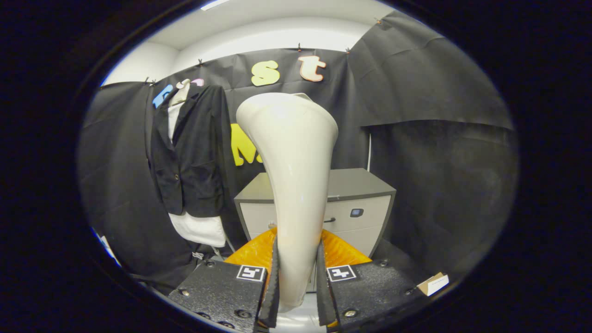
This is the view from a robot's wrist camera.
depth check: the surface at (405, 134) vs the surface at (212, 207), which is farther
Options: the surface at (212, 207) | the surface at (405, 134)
the surface at (405, 134)
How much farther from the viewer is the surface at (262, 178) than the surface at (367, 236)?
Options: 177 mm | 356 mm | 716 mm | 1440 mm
177 mm
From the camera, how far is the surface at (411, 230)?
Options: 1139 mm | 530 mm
530 mm
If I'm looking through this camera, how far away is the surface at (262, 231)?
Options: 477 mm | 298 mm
477 mm
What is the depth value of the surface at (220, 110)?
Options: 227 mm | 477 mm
477 mm
